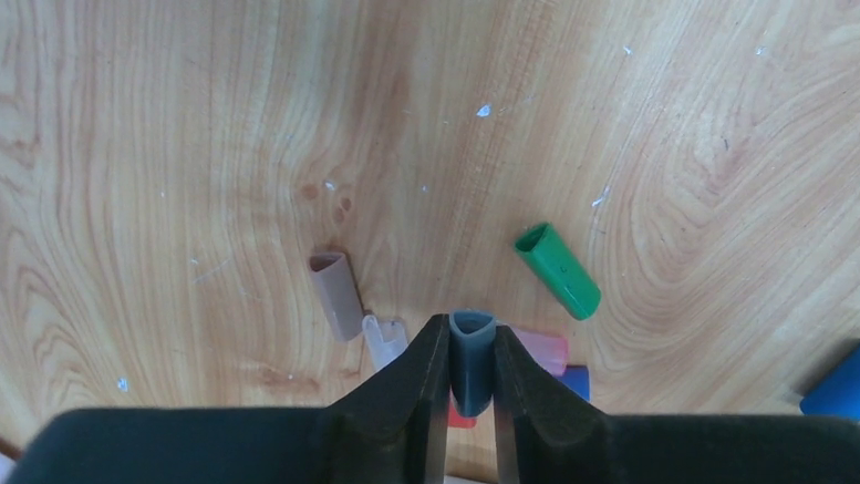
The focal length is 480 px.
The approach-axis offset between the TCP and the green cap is 0.009 meters.
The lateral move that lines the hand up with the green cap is 0.020 meters to the right.
